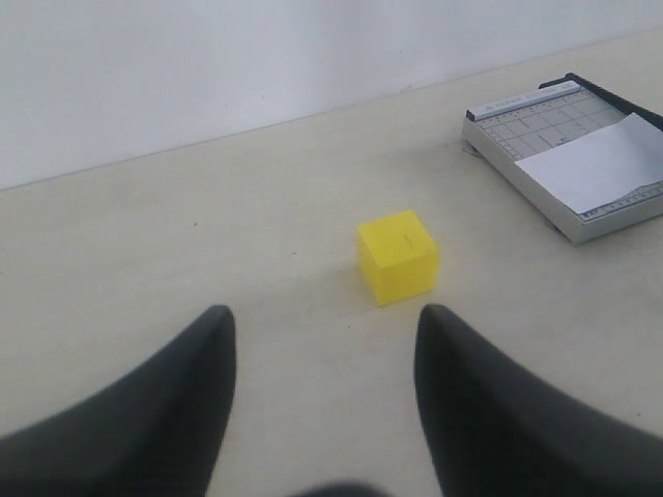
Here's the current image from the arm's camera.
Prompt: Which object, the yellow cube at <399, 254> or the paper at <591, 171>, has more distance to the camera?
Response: the paper

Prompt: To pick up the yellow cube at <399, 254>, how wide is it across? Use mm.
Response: 82 mm

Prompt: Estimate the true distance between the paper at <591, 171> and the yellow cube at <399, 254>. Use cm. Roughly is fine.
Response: 26 cm

